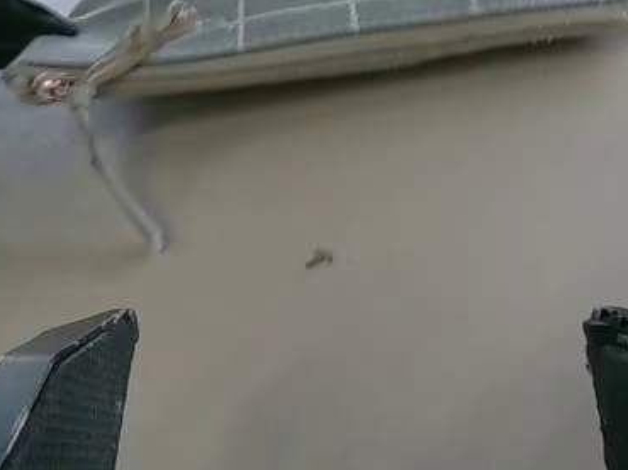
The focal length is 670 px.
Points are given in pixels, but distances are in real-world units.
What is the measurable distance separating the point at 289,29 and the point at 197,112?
0.045m

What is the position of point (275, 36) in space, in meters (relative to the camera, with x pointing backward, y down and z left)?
(-0.228, -0.067, 0.013)

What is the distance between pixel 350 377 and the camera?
141 millimetres

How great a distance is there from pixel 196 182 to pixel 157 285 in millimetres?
44

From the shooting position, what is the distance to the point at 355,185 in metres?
0.196

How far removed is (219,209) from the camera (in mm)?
202

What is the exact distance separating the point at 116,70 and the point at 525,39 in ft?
0.443

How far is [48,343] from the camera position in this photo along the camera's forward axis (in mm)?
81

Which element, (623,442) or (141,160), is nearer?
(623,442)

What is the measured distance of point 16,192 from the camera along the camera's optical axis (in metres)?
0.235

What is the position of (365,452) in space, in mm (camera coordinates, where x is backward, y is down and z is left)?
(-124, 41, -10)

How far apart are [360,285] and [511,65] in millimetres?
101

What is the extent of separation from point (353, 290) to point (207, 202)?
0.063 meters

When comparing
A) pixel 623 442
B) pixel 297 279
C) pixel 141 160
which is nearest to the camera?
pixel 623 442

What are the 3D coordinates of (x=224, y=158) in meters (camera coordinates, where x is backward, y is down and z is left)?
(-0.221, -0.025, 0.029)

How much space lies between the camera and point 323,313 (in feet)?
0.528

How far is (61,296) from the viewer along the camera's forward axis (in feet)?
0.618

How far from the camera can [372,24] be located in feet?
0.732

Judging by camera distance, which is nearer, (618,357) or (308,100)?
(618,357)

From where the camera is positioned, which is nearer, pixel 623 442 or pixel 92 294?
pixel 623 442

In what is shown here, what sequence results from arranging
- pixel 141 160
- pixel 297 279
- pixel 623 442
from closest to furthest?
pixel 623 442 → pixel 297 279 → pixel 141 160

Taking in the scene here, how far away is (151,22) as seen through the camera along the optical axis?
0.779ft

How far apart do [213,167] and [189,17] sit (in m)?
0.060
